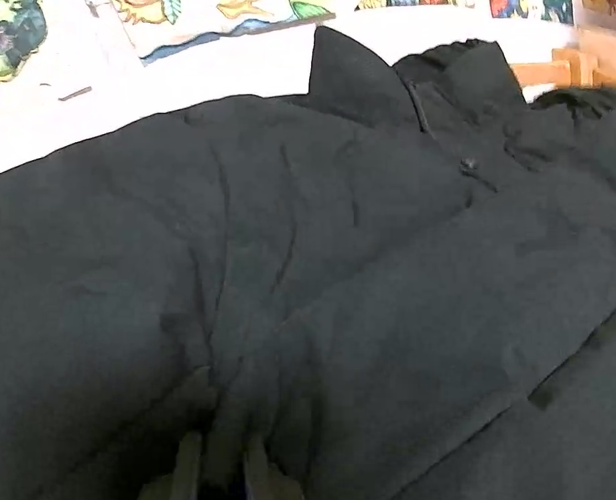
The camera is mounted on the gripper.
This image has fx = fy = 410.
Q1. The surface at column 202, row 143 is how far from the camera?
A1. The camera is 22.5 centimetres from the surface at column 202, row 143.

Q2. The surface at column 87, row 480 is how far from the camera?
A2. The camera is 8.7 centimetres from the surface at column 87, row 480.

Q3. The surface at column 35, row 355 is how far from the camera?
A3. The camera is 10.1 centimetres from the surface at column 35, row 355.

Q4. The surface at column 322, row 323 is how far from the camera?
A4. The camera is 14.4 centimetres from the surface at column 322, row 323.

